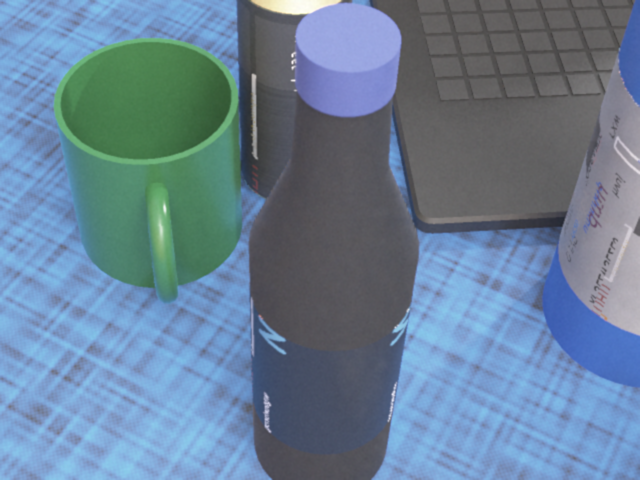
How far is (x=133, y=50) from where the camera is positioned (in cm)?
52.5

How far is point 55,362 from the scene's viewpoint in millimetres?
512

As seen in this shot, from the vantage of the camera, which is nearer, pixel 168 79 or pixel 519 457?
pixel 519 457

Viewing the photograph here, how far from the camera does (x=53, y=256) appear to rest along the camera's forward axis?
0.552 meters

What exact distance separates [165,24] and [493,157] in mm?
220

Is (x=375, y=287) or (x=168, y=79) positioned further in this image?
(x=168, y=79)

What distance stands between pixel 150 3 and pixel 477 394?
32.9 centimetres

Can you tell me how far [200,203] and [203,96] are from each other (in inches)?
2.55

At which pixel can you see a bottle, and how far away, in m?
(332, 260), 0.356 m

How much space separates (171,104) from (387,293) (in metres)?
0.226

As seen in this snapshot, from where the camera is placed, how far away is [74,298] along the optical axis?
0.536 meters

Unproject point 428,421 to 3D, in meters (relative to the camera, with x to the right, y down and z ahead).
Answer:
(0.049, 0.082, 0.499)

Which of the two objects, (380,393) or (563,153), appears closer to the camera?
(380,393)

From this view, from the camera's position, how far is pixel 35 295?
53.6 centimetres

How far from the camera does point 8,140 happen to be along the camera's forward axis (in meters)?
0.601

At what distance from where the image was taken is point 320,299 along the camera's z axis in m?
0.364

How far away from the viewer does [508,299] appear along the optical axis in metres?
0.544

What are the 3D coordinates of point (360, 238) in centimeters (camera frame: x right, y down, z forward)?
(1.3, 0.0, 35.3)
